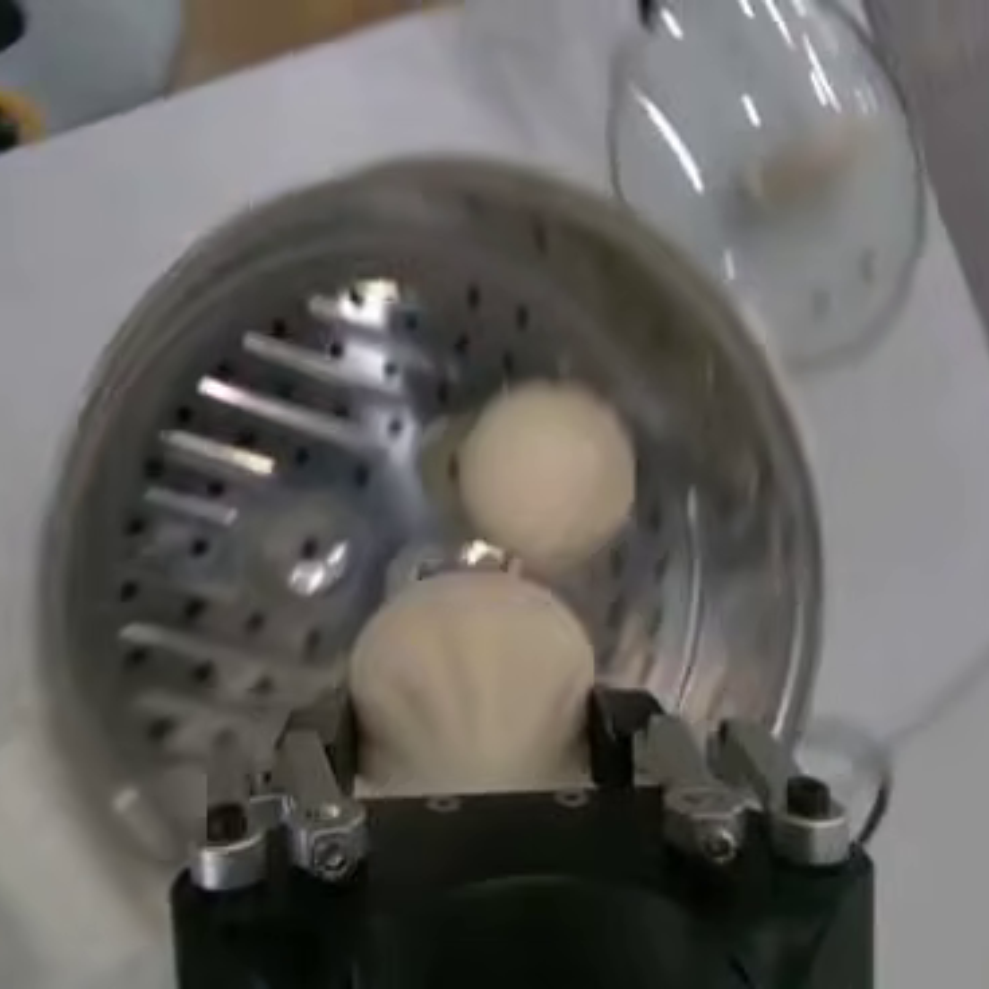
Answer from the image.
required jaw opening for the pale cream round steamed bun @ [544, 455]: 75 millimeters
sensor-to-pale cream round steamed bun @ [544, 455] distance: 359 millimeters
